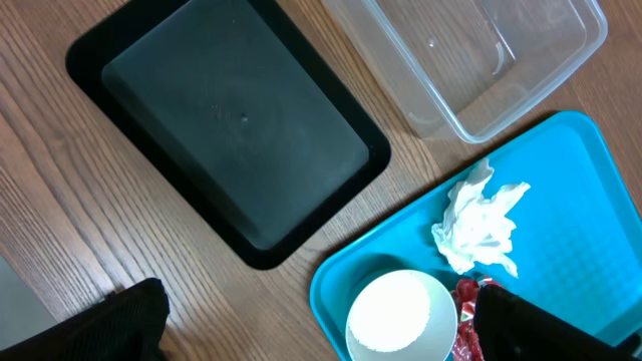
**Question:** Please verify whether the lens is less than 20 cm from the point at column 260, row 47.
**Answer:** no

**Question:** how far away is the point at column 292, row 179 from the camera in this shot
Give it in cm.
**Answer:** 35.4 cm

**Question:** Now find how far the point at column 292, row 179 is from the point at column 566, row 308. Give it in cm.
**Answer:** 38.9 cm

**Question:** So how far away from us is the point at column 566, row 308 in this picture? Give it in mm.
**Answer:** 416 mm

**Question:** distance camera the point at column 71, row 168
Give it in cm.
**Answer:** 31.8 cm

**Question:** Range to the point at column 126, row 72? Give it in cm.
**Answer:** 32.4 cm

